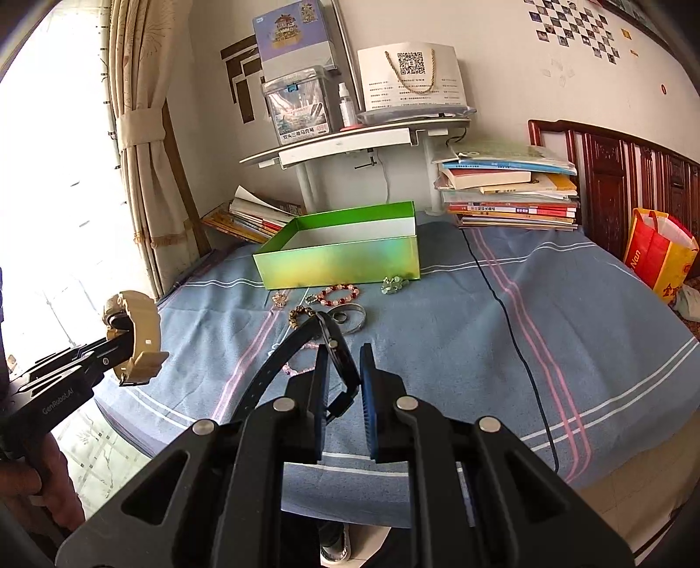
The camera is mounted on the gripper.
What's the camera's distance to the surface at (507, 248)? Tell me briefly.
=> Looks like 0.433 m.
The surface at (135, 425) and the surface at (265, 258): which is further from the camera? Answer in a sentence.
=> The surface at (265, 258) lies farther out.
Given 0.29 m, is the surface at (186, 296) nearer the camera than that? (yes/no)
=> no
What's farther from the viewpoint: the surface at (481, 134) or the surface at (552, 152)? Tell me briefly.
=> The surface at (481, 134), I'd say.
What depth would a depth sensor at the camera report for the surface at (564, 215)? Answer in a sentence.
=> I'd say 0.426 m.
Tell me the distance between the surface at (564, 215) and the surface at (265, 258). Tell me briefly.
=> Approximately 0.618 m.
